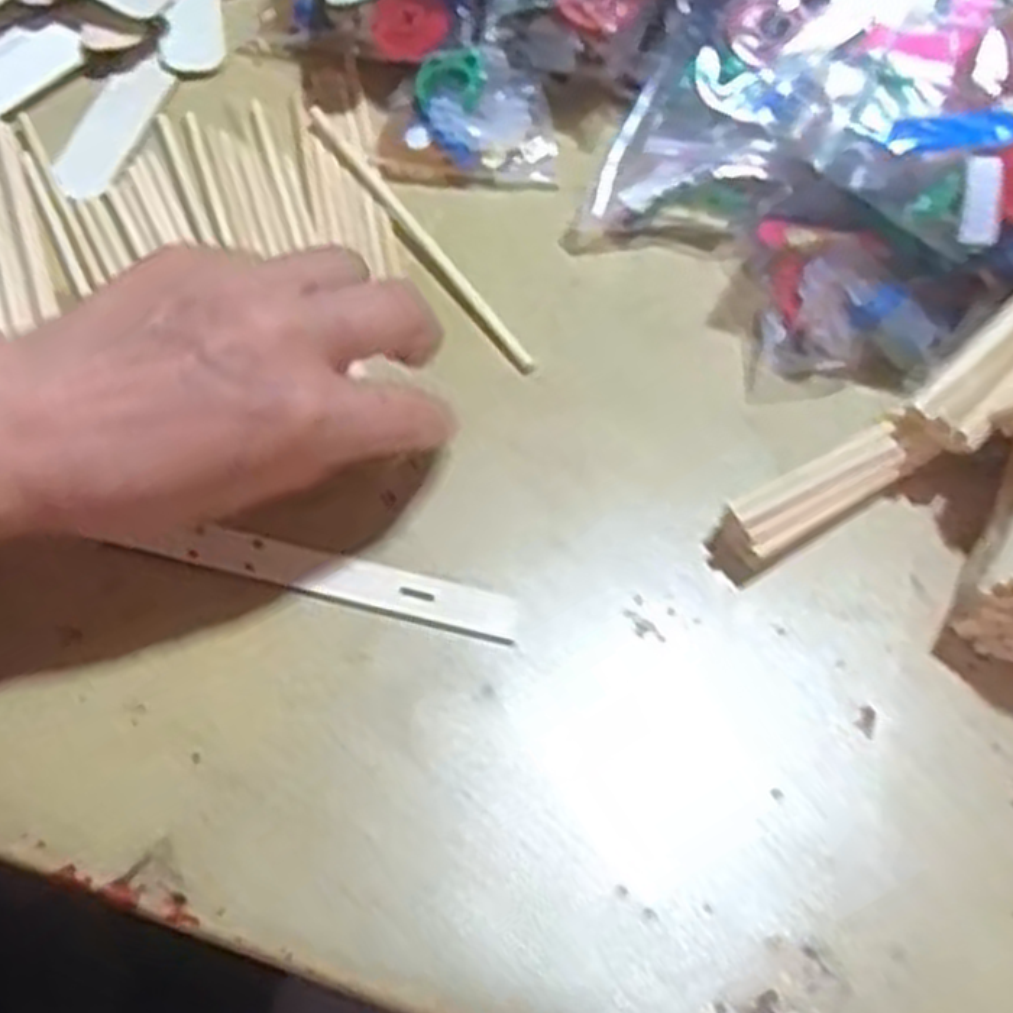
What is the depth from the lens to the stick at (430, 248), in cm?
45.5
